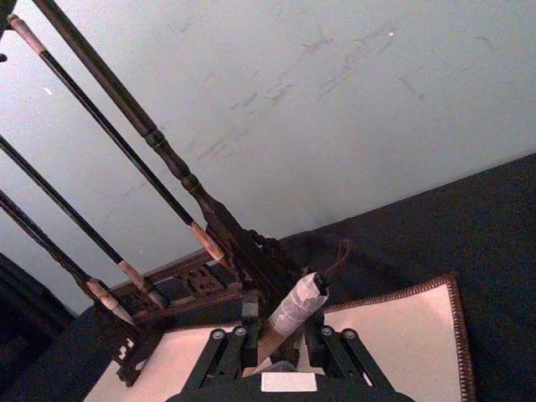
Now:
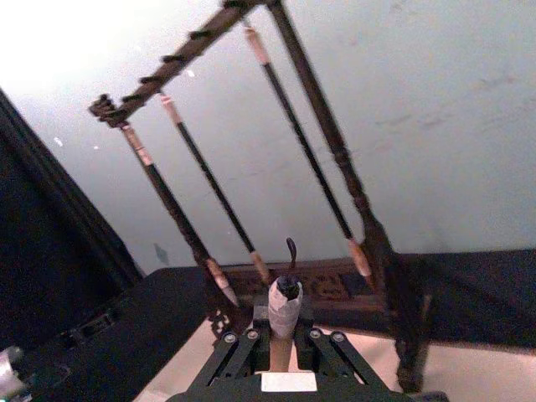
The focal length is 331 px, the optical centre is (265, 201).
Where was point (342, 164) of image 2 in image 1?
[155, 147]
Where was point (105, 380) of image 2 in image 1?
out of view
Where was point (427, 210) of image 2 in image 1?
[303, 184]
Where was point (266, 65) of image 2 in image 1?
[44, 52]
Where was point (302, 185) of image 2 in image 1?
hidden
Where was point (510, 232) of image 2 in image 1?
[377, 188]
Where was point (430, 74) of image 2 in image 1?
[260, 47]
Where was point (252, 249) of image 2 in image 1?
[119, 260]
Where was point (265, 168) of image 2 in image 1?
hidden
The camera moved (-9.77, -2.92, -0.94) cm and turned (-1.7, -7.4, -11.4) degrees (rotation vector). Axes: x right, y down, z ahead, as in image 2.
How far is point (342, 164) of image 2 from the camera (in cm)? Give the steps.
Same point in image 1: (155, 147)
Lens distortion: small
Corrected for the turn = (155, 147) rotated by (1.7, 7.4, 11.4) degrees = (213, 123)
Parallax in x = 213 - 342 = -129 px
Pixels from centre = 213 - 265 = -52 px
Depth = (focal length · move right - pixels from centre · move ahead) / parallax = (331 · (-9.77) - (-52) · (-0.94)) / (-129) = (-3233.87 - 48.88) / (-129) = -3282.75 / (-129) = 25.4 cm
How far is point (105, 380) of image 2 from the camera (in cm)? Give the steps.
Same point in image 1: out of view, so can't triangulate
Depth ≈ 55.2 cm
